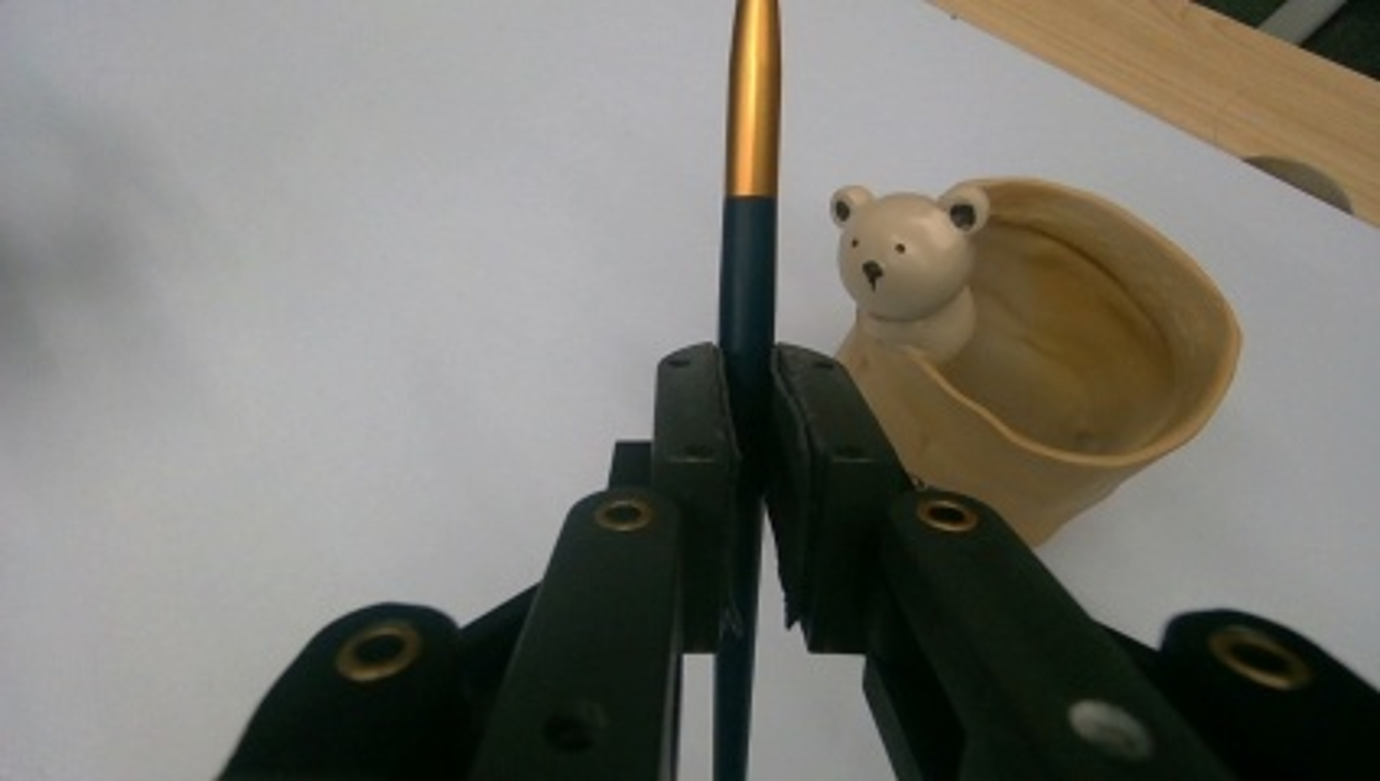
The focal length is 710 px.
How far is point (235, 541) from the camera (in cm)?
23.7
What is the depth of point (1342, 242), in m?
0.243
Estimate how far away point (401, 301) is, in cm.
27.4
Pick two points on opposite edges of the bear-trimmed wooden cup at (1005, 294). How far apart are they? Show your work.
Physical size ≈ 6.7 cm
Endpoints: (937, 196), (1130, 474)
Size in pixels = √((1130 - 937)² + (474 - 196)²) = 338 px
